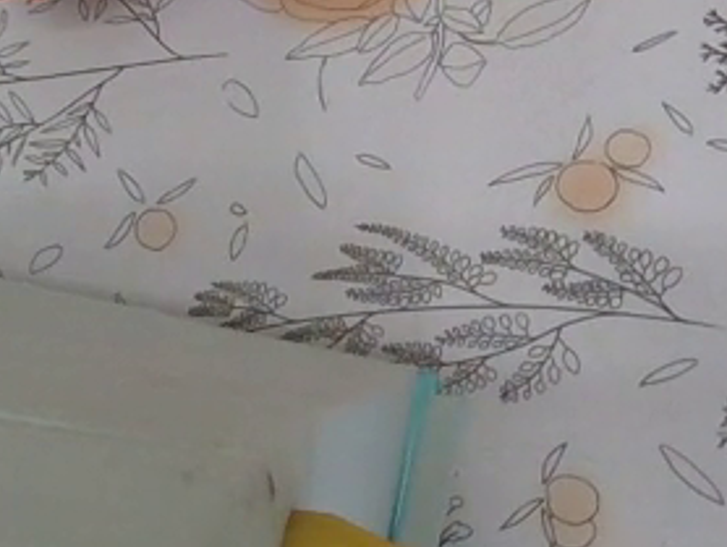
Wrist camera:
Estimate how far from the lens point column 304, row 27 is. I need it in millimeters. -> 222 mm.
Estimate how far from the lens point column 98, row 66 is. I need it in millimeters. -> 226 mm.
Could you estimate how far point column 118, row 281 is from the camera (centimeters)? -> 21.7 cm.
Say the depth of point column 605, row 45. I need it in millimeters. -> 213 mm.
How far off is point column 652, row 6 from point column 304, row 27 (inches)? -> 2.9 in.
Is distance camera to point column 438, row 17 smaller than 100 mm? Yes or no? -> No.
